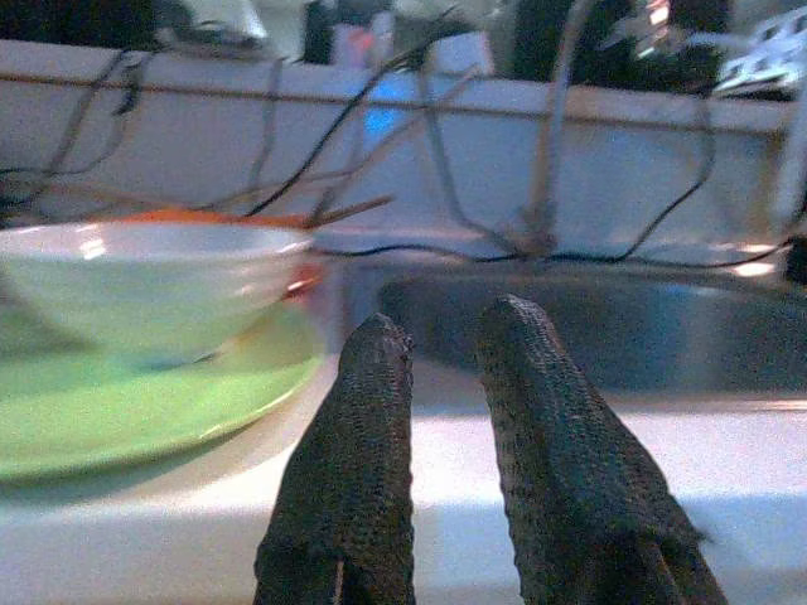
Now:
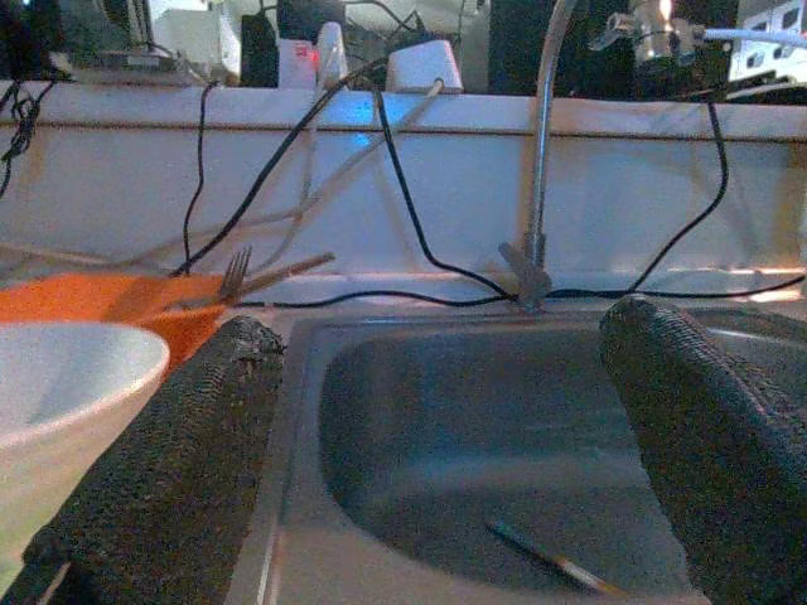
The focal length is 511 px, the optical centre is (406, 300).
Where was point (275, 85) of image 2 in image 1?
[334, 63]
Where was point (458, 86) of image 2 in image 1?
[490, 71]
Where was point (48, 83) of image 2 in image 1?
[150, 53]
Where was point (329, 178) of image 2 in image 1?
[377, 145]
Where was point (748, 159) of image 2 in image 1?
[732, 148]
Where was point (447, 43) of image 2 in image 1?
[482, 35]
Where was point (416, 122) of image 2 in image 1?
[452, 101]
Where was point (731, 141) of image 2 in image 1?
[718, 132]
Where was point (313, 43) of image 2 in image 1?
[366, 29]
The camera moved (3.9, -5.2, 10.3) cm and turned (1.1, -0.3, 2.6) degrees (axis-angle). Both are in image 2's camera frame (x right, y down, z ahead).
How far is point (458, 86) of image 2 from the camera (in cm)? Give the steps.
Same point in image 1: (490, 71)
Lens distortion: small
Corrected for the turn = (490, 71) rotated by (-1.1, 0.3, -2.6) degrees = (482, 79)
Shift in x = 482 - 458 = 24 px
Pixels from centre = 482 - 406 = 76 px
Depth = (focal length × move right - pixels from centre × move ahead) / shift = (511 × 3.9 - 76 × 10.3) / 24 = (1992.9 - 782.8) / 24 = 1210.1 / 24 = 50.4 cm
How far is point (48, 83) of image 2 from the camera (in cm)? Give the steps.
Same point in image 1: (150, 53)
Lens distortion: small
Corrected for the turn = (150, 53) rotated by (-1.1, 0.3, -2.6) degrees = (145, 77)
Shift in x = 145 - 48 = 97 px
Pixels from centre = 145 - 406 = -261 px
Depth = (focal length × move right - pixels from centre × move ahead) / shift = (511 × 3.9 - (-261) × 10.3) / 97 = (1992.9 - (-2688.3)) / 97 = 4681.2 / 97 = 48.3 cm
